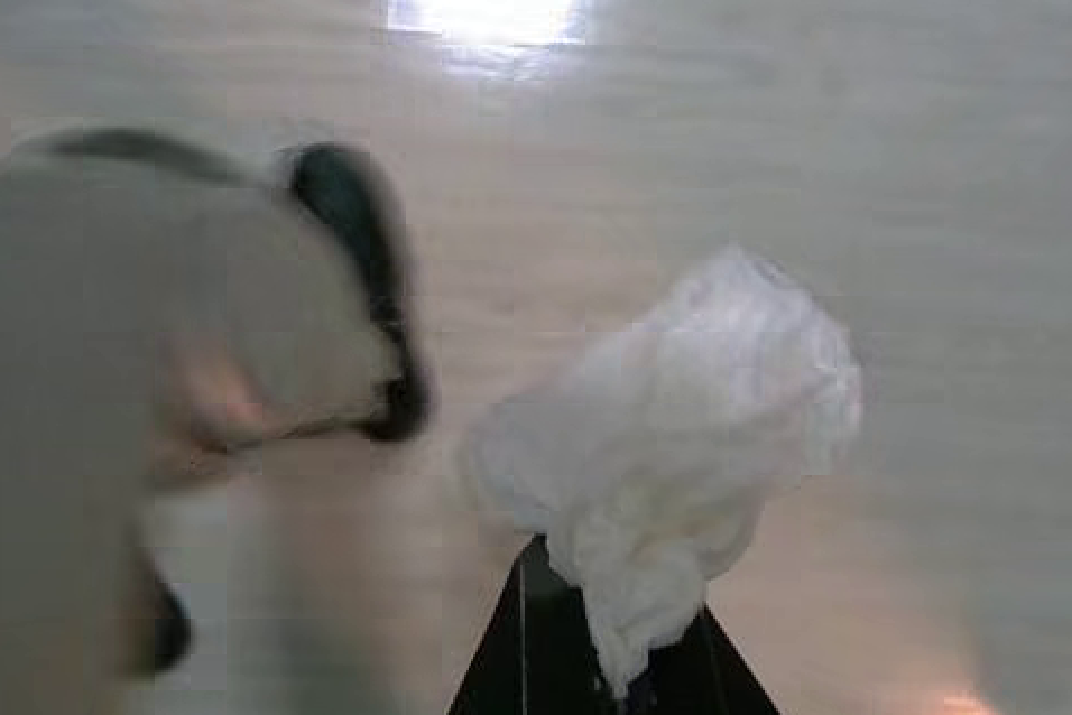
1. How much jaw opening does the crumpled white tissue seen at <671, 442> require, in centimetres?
2.6 cm
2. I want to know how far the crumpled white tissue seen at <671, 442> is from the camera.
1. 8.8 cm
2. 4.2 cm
1. 8.8 cm
